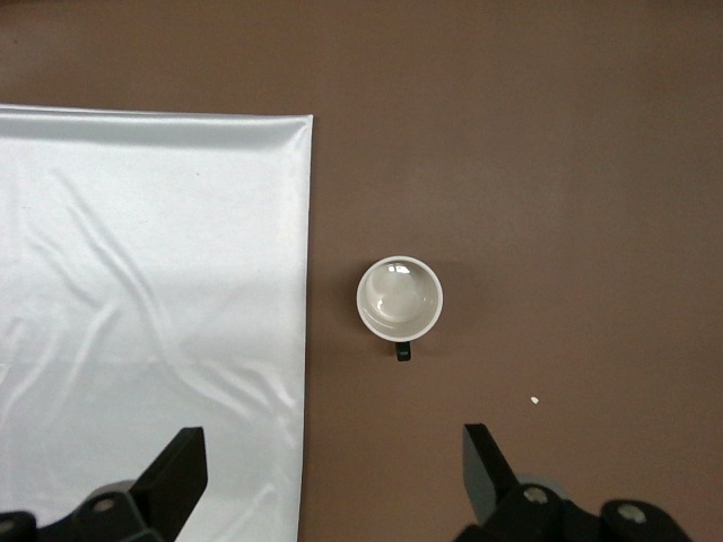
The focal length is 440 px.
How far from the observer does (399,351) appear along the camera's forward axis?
0.51 m

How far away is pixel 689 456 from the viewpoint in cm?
56.5

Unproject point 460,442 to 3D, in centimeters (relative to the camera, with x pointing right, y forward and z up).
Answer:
(12.8, 57.9, -22.5)

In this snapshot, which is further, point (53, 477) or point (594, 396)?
point (53, 477)

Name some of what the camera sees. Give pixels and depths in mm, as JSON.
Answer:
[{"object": "cloth", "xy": [147, 305], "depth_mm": 583}, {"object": "mug", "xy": [399, 298], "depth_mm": 568}]

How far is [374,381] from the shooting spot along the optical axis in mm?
579

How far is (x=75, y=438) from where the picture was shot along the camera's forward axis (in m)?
0.60

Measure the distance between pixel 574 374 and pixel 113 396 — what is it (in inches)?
24.36

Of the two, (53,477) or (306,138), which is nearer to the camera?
(306,138)

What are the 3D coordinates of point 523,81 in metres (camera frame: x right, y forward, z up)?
(0.199, 0.541, 0.238)

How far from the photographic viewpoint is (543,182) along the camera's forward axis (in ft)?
1.80

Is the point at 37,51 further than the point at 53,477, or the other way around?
the point at 53,477

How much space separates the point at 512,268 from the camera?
55.9 centimetres

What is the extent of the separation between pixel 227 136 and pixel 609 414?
24.23 inches

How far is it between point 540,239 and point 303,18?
1.349ft

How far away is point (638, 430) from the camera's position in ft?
1.86

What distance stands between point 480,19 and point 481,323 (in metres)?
0.38

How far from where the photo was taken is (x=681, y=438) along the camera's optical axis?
56.4 cm
